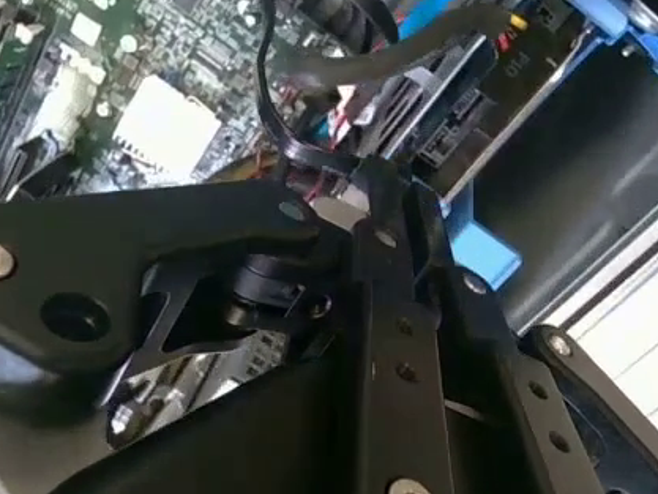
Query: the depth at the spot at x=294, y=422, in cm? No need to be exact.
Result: 8 cm
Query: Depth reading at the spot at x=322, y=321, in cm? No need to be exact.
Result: 11 cm
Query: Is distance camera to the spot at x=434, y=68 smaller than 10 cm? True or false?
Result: false
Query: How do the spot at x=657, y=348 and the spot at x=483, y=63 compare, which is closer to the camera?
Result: the spot at x=483, y=63
